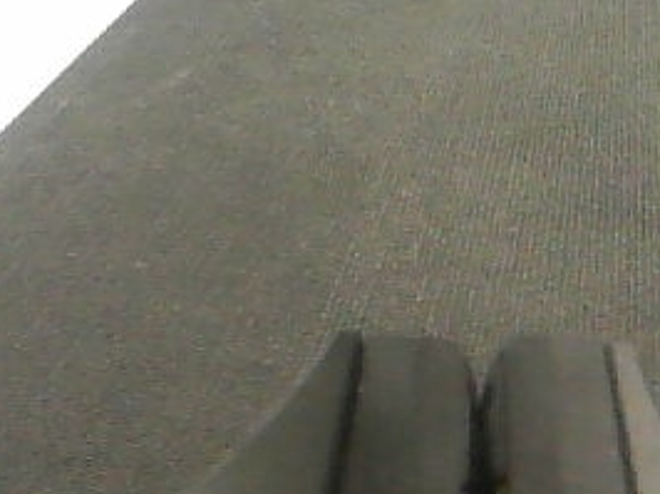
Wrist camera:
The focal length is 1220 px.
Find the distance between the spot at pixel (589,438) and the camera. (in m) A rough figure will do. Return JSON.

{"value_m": 0.10}

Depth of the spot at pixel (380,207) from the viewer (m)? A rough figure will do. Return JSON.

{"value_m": 0.39}

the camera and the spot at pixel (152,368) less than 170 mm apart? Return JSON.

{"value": false}

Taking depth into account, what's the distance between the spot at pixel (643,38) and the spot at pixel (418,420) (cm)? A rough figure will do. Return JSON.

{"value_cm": 44}

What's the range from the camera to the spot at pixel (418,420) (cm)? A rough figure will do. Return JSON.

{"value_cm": 10}

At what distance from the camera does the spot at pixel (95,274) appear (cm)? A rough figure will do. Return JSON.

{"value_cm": 36}

